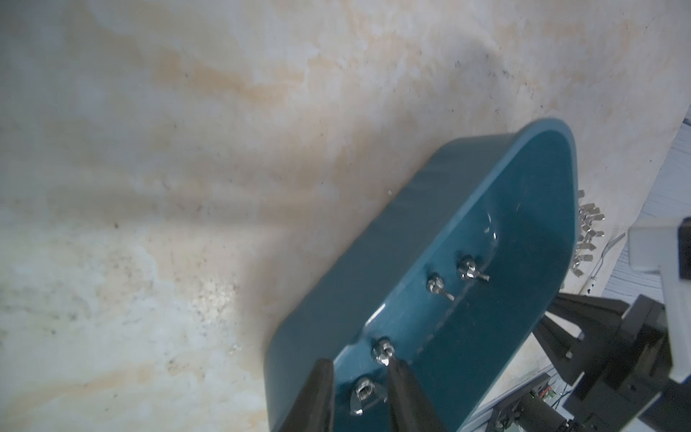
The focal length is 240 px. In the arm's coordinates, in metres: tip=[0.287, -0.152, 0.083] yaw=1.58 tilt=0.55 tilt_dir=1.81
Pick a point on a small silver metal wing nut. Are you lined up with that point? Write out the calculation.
Small silver metal wing nut: pixel (365, 390)
Going straight down, the gripper lands at: (339, 344)
Error right in the picture ≈ 0.052 m
Error up in the picture ≈ -0.120 m
Picture right, in the arm's axes = (cos(yaw), sin(yaw)) = (cos(1.58), sin(1.58)) = (-0.009, 1.000)
Picture up, in the arm's axes = (-sin(yaw), cos(yaw)) = (-1.000, -0.009)
Move = error right · picture right + error up · picture up = 0.052 · (-0.009, 1.000) + (-0.120) · (-1.000, -0.009) = (0.120, 0.053) m
Target = tip + move = (0.287, -0.152) + (0.120, 0.053) = (0.407, -0.099) m
Length of the move = √(0.120² + 0.053²) = 0.131 m
Lined up (within 0.02 m)? 0.131 ≥ 0.02, so no
